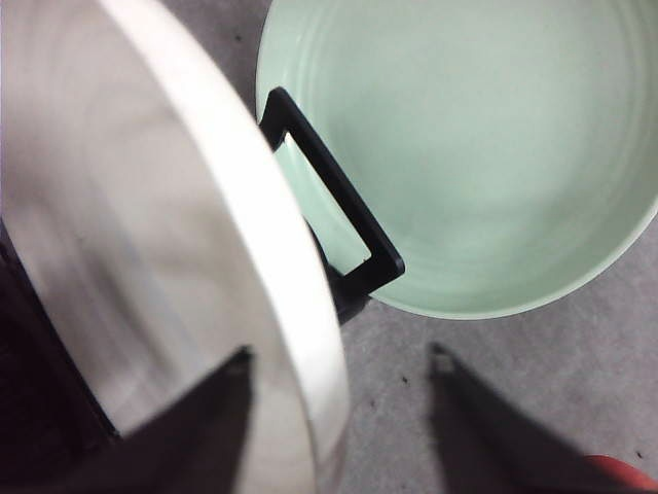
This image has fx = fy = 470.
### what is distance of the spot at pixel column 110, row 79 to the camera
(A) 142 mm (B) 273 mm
A

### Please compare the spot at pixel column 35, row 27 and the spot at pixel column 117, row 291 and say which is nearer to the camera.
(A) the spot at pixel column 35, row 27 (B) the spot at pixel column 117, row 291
A

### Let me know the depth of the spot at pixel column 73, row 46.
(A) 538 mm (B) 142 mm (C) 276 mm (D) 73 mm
B

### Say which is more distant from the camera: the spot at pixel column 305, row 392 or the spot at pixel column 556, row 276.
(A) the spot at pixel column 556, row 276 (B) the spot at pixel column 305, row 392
A

